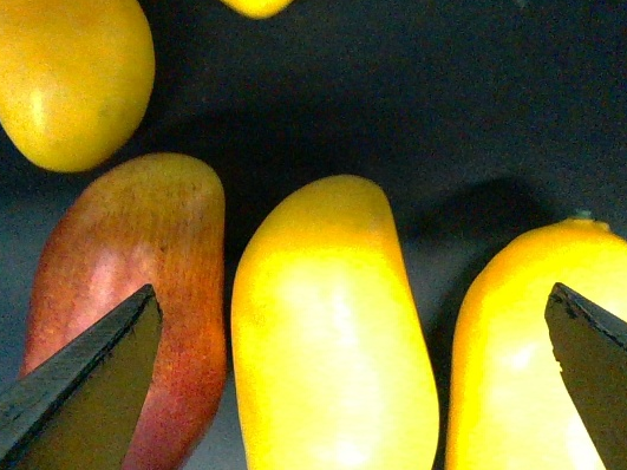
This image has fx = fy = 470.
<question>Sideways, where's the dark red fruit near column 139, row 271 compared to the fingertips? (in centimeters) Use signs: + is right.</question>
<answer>-5.6</answer>
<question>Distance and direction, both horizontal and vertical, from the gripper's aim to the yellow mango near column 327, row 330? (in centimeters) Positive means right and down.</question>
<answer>[-0.1, 3.0]</answer>
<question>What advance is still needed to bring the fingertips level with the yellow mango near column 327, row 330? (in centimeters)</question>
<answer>1.9</answer>
